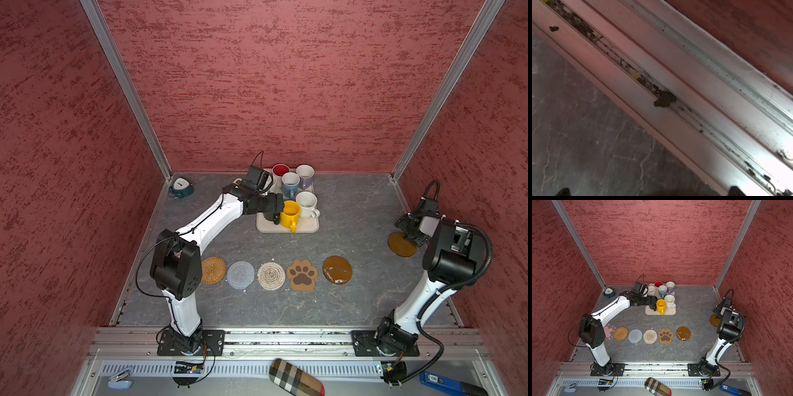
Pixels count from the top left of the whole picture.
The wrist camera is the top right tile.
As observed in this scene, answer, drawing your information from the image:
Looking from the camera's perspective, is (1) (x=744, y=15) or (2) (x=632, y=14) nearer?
(1) (x=744, y=15)

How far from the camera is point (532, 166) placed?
4.36 inches

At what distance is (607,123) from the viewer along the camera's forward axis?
0.11 metres

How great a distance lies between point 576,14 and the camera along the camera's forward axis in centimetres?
13.4

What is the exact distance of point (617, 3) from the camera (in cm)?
14.9

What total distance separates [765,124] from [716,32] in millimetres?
69

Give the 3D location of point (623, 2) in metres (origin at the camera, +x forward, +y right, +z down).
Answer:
(0.148, -0.032, -0.072)

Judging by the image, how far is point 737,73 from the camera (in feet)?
0.47

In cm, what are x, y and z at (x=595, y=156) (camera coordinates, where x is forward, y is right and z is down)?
(10.8, -3.9, 3.1)

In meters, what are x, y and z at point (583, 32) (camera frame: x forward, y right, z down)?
(0.132, -0.058, -0.044)

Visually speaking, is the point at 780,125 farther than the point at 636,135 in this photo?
Yes

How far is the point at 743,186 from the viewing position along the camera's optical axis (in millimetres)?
118

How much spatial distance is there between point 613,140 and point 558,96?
0.04 meters

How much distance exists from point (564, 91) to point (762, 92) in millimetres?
134

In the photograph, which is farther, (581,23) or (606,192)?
(581,23)

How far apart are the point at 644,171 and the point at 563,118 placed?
5.6 centimetres

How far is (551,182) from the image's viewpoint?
11.0 centimetres

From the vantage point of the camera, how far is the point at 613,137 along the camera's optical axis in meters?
0.11

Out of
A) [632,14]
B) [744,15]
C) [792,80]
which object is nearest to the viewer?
[744,15]

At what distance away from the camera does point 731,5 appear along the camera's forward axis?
101mm

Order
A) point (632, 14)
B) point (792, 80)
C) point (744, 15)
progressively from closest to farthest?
point (744, 15)
point (792, 80)
point (632, 14)

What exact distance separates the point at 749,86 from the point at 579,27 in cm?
12.9

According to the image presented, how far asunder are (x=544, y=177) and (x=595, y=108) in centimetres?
5.0
